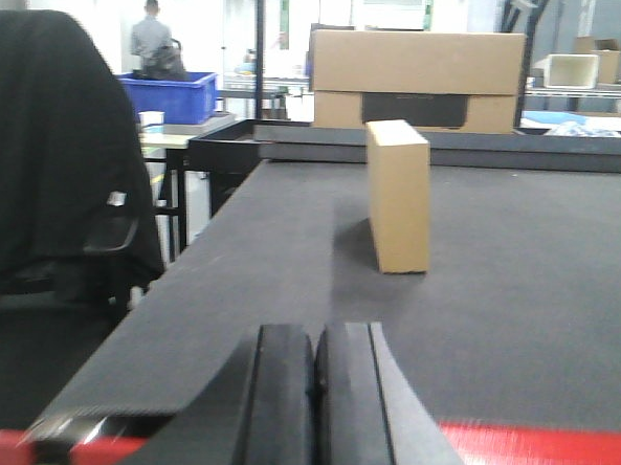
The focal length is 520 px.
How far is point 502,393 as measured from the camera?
376 mm

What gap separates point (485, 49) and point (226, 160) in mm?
679

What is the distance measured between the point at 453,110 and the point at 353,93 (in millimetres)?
243

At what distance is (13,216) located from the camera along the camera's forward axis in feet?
3.05

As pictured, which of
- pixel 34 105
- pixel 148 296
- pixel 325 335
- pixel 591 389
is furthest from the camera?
pixel 34 105

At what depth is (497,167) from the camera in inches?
43.82

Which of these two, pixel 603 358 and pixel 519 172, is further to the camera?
pixel 519 172

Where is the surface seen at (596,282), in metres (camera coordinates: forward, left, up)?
(0.566, -0.307, -0.053)

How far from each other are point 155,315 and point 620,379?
0.38 metres

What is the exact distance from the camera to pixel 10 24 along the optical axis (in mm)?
932

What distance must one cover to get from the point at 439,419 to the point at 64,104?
870 mm

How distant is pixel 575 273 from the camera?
58.5 centimetres

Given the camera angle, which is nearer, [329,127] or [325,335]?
[325,335]

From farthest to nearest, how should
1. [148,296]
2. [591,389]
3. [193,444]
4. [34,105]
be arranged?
[34,105], [148,296], [591,389], [193,444]

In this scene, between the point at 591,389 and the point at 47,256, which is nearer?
the point at 591,389

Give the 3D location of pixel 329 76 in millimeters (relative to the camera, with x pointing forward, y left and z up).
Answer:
(1219, -45, 370)

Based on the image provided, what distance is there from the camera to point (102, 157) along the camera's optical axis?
97.9cm

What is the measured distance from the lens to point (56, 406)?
35.5 cm

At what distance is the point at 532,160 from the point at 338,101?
45.5cm

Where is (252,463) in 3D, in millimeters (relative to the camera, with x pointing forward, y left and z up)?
(73, 8, -32)

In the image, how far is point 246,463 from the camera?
73 millimetres

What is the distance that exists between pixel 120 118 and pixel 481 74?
0.81 metres

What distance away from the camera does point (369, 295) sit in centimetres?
52.1
